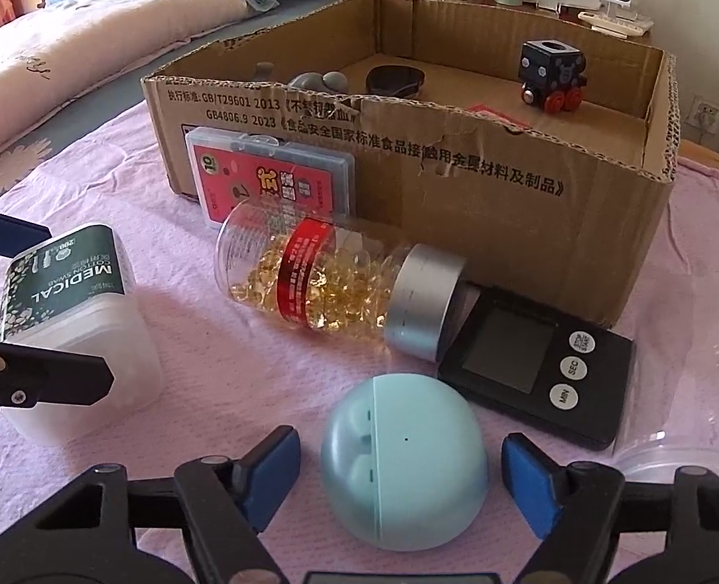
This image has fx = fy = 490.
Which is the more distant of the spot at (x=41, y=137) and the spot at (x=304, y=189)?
spot at (x=41, y=137)
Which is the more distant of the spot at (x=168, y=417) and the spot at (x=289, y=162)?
spot at (x=289, y=162)
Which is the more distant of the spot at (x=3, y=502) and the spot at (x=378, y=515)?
spot at (x=3, y=502)
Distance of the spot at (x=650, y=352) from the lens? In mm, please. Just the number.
182
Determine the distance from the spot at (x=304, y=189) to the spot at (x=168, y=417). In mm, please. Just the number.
106
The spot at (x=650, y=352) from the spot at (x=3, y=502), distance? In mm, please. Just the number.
272
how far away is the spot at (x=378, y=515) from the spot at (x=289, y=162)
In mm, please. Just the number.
141
